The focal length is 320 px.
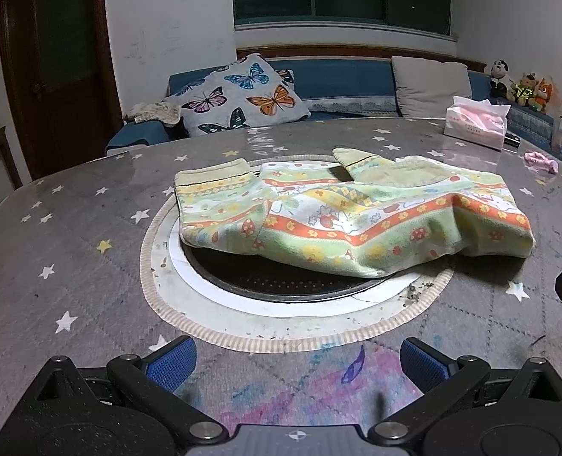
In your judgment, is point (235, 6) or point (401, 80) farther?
point (235, 6)

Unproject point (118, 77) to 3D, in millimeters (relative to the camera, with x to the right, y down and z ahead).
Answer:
(-1043, -990, 1685)

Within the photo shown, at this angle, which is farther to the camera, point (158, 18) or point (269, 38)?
point (269, 38)

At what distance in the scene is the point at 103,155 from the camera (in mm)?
2016

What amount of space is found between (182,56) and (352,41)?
1.380 metres

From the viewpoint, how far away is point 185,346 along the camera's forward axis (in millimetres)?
125

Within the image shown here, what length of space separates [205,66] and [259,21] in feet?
2.703

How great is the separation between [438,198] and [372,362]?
0.443 feet

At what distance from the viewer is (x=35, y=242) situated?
0.335 meters

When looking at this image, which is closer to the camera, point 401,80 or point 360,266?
point 360,266

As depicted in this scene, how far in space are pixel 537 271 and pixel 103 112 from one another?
2.353 metres

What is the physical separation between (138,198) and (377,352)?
0.348m

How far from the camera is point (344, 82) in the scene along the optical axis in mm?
1824

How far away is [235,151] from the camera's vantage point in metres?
0.502

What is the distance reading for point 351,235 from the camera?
26.1 centimetres

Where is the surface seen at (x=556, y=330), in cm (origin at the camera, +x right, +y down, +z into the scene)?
(21.8, 7.5, 17.0)

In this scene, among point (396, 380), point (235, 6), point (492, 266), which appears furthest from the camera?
point (235, 6)

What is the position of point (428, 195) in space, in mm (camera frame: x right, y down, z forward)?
(127, -31, 254)

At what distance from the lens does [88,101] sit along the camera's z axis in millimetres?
1788

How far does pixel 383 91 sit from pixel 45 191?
1.959 meters

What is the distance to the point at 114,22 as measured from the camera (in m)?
1.475

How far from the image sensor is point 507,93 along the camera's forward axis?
1.797 m

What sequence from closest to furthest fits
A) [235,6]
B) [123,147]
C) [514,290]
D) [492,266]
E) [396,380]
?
[396,380] → [514,290] → [492,266] → [123,147] → [235,6]
